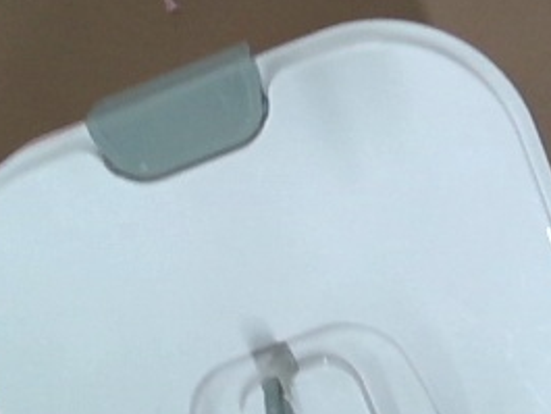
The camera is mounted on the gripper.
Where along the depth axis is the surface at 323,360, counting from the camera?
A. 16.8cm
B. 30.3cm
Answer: B.
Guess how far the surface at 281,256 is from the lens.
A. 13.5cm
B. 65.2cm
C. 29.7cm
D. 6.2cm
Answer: C.
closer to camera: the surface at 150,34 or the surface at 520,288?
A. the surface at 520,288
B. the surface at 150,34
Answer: A.
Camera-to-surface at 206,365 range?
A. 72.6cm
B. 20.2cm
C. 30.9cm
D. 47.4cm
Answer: C.
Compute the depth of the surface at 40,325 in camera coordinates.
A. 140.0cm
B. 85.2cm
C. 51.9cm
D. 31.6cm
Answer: D.
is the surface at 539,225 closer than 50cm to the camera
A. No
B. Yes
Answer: B.
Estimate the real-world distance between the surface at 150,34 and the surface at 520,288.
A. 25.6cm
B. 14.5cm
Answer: A.
